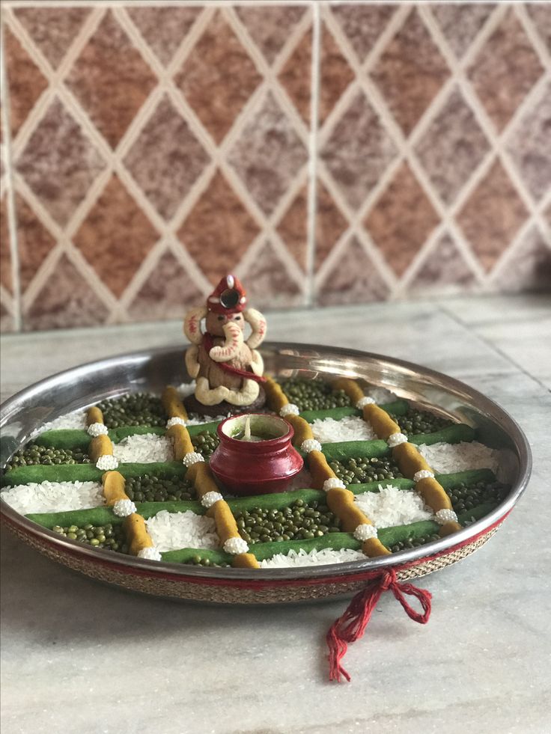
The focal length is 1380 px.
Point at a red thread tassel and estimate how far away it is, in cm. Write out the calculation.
Position in the image: (364, 613)
Edges: (329, 655), (412, 584)
Apparent span = √((412 − 329)² + (655 − 584)²) = 109 px
True span ≈ 5.5 cm
Depth = focal length × true span ÷ apparent span = 1380 × 5.5 ÷ 109 = 69.6 cm
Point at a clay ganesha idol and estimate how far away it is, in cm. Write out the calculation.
Position in the image: (225, 352)
Edges: (225, 413), (227, 275)
Apparent span = √((227 − 225)² + (413 − 275)²) = 138 px
True span ≈ 8.8 cm
Depth = focal length × true span ÷ apparent span = 1380 × 8.8 ÷ 138 = 88.0 cm
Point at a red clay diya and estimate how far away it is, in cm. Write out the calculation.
Position in the image: (255, 454)
Edges: (212, 453), (301, 456)
Apparent span = √((301 − 212)² + (456 − 453)²) = 89 px
True span ≈ 5.0 cm
Depth = focal length × true span ÷ apparent span = 1380 × 5.0 ÷ 89 = 77.5 cm
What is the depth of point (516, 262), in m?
1.246
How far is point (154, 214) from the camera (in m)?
1.120
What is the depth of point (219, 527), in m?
0.740
